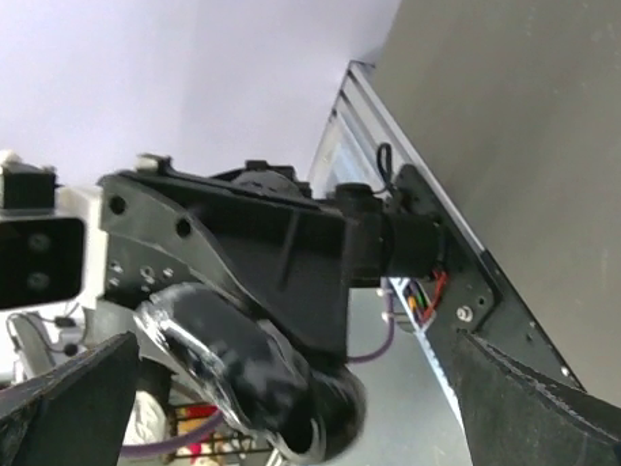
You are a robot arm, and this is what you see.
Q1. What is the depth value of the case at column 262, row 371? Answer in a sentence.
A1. The range from the camera to the case at column 262, row 371 is 5.0 in.

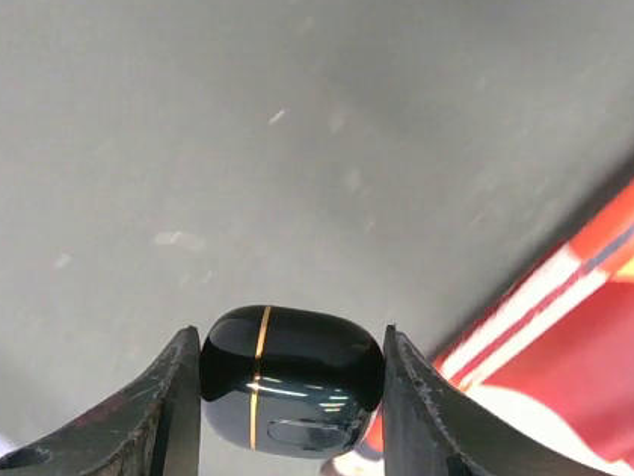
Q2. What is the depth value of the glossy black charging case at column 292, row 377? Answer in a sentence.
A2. The range from the camera to the glossy black charging case at column 292, row 377 is 4.3 in.

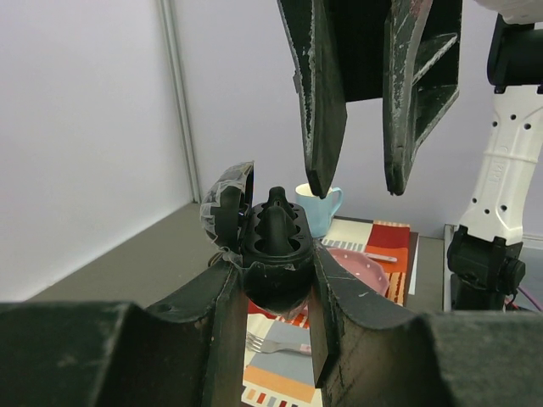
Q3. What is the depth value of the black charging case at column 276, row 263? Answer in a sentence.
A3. The range from the camera to the black charging case at column 276, row 263 is 4.1 in.

